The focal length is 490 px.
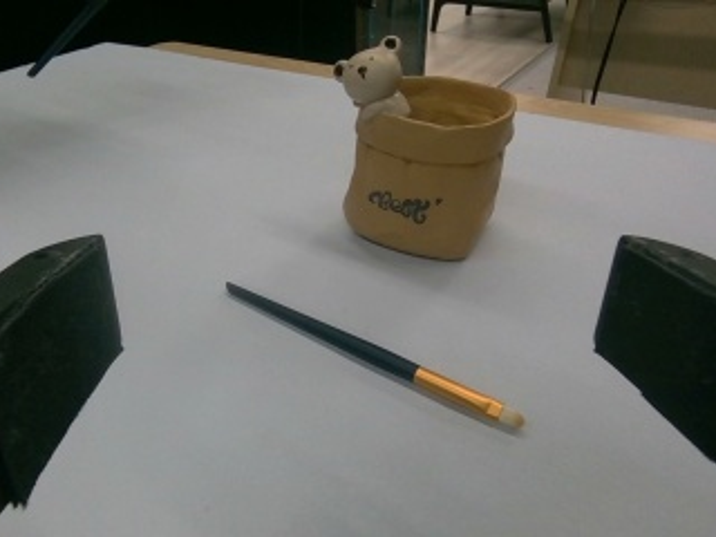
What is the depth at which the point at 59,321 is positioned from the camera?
0.218ft

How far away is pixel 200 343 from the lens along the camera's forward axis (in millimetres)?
222

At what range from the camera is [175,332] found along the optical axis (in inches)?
8.98

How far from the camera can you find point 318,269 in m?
0.264

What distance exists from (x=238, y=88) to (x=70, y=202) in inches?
9.44

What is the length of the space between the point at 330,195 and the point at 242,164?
0.085 meters

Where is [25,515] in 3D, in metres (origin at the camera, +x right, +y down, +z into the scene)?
(-0.115, 0.086, 0.161)

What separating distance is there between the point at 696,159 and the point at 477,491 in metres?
0.311

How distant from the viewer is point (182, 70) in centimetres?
56.0

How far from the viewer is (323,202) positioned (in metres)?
0.319

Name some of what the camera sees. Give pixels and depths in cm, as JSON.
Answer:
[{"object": "tan sack-shaped pot", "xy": [430, 168], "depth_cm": 23.3}]

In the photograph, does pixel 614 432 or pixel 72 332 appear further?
pixel 614 432

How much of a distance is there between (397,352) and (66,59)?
651 millimetres

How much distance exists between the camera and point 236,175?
35.2cm

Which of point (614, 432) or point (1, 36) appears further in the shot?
point (1, 36)

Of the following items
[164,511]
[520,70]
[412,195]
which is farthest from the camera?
[520,70]

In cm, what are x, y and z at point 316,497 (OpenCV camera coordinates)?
(-1.4, 7.8, 16.5)

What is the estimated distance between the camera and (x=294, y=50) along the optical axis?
61.65 inches
